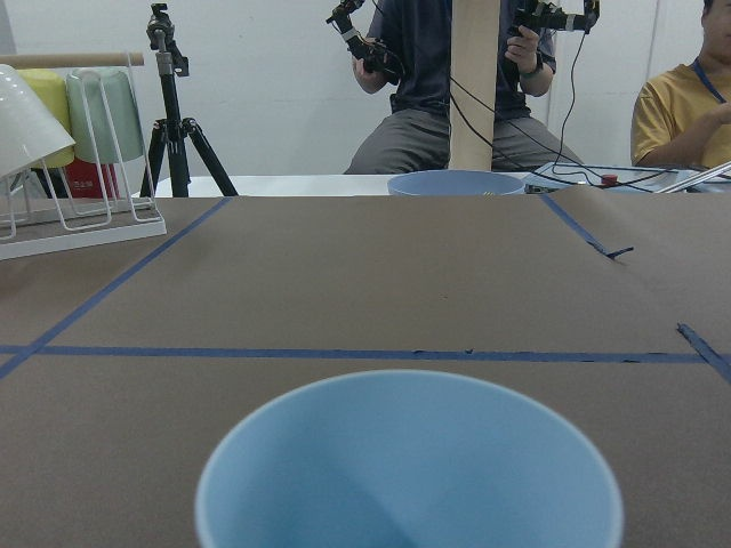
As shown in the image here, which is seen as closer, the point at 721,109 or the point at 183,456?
the point at 183,456

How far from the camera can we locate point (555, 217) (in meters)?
0.572

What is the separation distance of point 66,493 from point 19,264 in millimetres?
334

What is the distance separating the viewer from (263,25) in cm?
233.3

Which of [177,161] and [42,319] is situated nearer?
[42,319]

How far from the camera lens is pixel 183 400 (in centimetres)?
27.6

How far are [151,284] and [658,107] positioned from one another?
64.09 inches

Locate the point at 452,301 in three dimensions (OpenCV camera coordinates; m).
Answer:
(0.062, 0.018, 0.380)

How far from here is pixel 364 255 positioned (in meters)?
0.475

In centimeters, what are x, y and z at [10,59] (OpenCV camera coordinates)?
(-33.1, -20.2, 49.1)

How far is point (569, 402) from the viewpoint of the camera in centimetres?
26.5

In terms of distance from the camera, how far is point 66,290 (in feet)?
1.363

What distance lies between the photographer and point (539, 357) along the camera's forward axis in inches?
12.02

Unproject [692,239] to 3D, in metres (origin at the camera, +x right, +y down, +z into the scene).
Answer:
(0.305, -0.035, 0.495)

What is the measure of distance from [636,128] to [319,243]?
147.3 centimetres

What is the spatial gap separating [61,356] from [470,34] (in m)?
1.089

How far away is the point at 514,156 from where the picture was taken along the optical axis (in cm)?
146.4

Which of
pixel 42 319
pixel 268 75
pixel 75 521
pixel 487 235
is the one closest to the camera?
pixel 75 521

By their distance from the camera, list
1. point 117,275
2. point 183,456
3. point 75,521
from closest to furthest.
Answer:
point 75,521 < point 183,456 < point 117,275

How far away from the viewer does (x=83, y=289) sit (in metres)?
0.417

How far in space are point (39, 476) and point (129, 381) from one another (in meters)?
0.073

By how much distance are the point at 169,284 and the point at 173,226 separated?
0.563ft

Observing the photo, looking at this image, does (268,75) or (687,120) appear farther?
(268,75)
